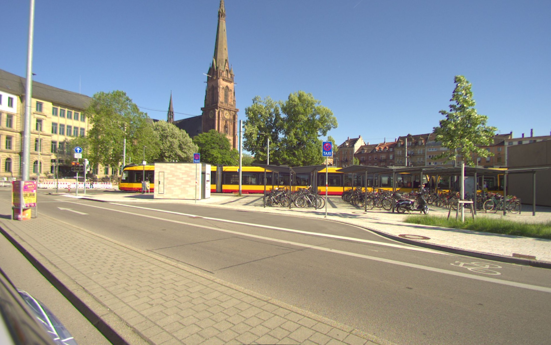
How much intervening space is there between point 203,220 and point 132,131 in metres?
57.9

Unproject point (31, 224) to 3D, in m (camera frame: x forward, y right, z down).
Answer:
(8.49, -7.10, 1.53)

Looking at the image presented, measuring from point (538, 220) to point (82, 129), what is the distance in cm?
8960

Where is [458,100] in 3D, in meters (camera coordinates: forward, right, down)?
(11.51, 7.51, -2.76)

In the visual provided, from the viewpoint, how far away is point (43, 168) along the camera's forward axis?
66034 millimetres

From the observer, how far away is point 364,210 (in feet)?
55.9

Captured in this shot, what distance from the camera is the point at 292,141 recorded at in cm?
5712

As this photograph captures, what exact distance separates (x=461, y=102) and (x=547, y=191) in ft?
49.5

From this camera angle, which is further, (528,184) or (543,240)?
(528,184)

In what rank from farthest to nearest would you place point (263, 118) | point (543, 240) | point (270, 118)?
1. point (270, 118)
2. point (263, 118)
3. point (543, 240)

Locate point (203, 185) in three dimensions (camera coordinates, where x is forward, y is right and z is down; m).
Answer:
(23.52, -5.55, 1.08)

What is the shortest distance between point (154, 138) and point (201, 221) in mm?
60900

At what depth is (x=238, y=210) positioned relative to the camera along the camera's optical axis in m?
15.2

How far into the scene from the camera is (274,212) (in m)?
14.4

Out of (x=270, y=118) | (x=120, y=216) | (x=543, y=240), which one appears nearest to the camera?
(x=543, y=240)

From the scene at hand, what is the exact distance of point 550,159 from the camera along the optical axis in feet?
65.3

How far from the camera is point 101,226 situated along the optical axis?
9.19 metres

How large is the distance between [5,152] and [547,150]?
278 feet

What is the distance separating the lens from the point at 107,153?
60.7 meters

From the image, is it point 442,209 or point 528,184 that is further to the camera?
point 528,184

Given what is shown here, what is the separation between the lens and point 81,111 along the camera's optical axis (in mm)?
75490

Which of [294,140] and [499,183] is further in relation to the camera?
[294,140]

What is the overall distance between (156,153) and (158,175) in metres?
47.1
